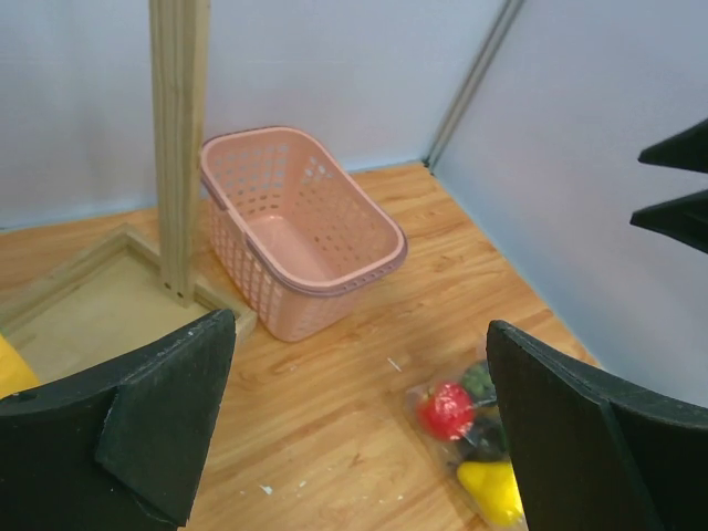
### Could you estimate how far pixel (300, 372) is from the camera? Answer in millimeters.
approximately 611 millimeters

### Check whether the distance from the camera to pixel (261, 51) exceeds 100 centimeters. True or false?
false

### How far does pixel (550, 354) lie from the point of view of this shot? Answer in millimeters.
approximately 107 millimeters

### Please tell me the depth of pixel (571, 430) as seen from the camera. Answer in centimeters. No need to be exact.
approximately 9 centimeters

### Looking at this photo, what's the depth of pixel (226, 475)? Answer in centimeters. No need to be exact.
approximately 50 centimeters

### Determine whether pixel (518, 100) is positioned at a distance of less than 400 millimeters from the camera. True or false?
false

